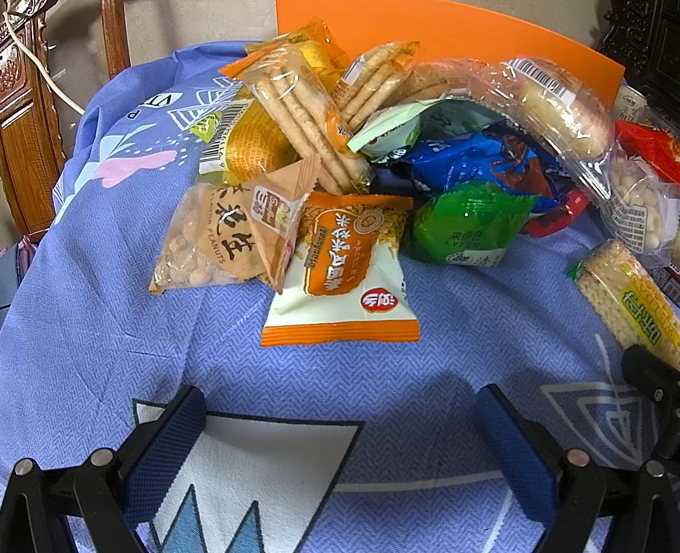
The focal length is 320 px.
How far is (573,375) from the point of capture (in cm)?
10.8

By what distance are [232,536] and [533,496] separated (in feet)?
0.299

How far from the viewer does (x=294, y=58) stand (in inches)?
4.97

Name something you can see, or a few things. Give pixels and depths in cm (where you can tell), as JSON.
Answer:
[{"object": "blue cloth", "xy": [80, 321], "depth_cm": 12.5}, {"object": "peanut bag", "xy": [217, 236], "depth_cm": 12.2}, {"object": "orange-and-white pack", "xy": [344, 273], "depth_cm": 12.9}, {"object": "orange board", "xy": [449, 31], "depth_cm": 20.1}, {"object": "carved wooden chair", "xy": [1, 110]}]

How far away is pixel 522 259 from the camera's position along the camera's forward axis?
0.152 meters

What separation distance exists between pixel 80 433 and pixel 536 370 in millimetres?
194

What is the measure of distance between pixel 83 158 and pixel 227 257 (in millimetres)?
353

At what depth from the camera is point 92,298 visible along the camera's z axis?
0.439ft

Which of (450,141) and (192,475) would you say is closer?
(192,475)

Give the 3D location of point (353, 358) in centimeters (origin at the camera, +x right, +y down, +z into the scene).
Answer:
(0.5, 3.0, 11.8)

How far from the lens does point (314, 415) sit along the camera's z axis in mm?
105

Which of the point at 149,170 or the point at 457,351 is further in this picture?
the point at 149,170

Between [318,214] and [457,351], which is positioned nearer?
[457,351]

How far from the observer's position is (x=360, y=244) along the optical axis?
13.6cm

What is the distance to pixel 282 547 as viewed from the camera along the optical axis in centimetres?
7.3

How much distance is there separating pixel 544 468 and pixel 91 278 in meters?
0.214

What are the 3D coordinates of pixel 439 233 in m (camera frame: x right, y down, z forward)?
(0.039, -0.017, 0.122)

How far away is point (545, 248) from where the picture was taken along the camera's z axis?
0.517 ft
